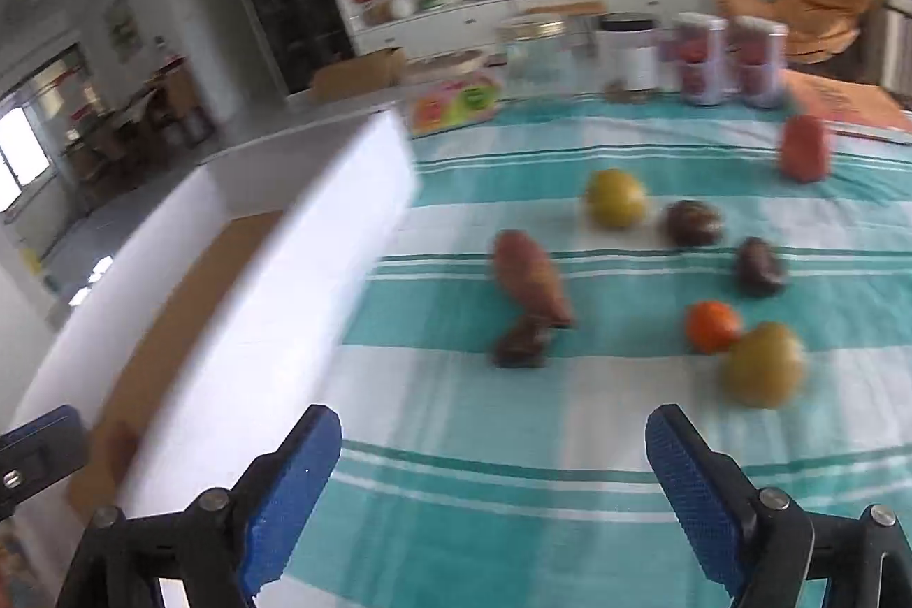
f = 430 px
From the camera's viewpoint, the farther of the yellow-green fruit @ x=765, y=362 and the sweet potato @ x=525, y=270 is the sweet potato.
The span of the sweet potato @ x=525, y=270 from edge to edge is 35 mm.
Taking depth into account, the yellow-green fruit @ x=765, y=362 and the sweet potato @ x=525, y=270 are 158 mm apart.
